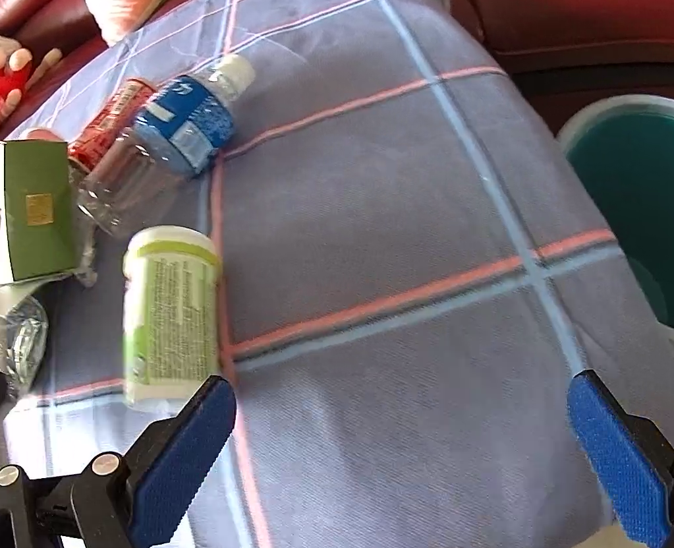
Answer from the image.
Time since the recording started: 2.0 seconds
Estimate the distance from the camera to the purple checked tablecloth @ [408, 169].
22.6 cm
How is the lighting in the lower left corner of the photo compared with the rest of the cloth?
Much brighter, nearly washed out
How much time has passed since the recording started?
2.0 seconds have passed since the recording started.
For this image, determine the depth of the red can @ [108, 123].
28.8 cm
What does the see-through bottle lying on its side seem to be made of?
It seems to be made of clear plastic.
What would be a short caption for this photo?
Gripper over a cloth with assorted containers
